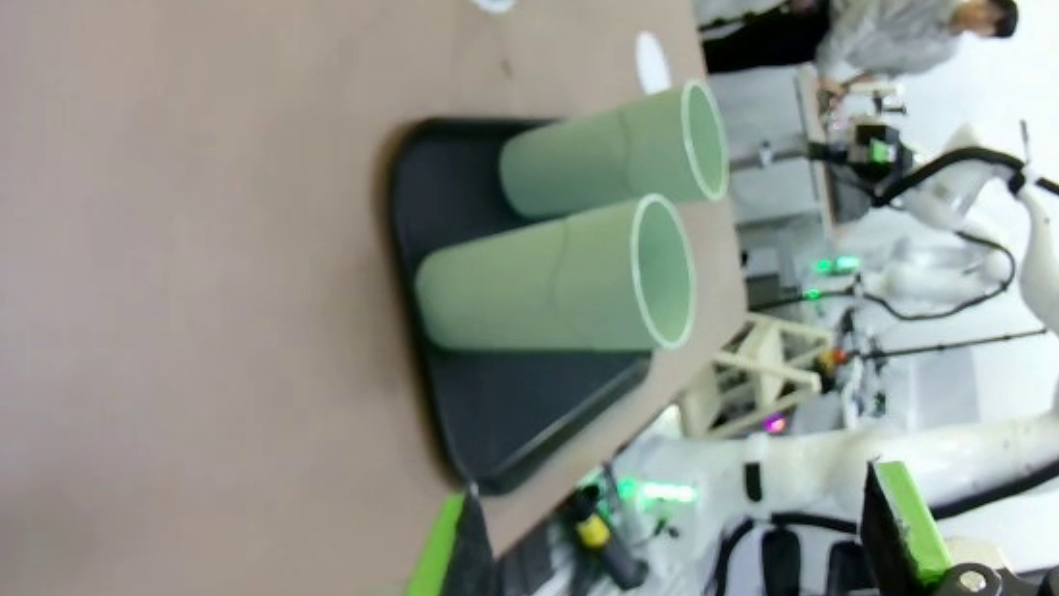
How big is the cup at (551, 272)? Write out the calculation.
Physical size ≈ 17.3 cm
Endpoints: (417, 272), (693, 272)
Apparent size = 693 − 417 = 276 px
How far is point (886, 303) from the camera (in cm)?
229.7
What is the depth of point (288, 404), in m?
0.334
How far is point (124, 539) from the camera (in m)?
0.231
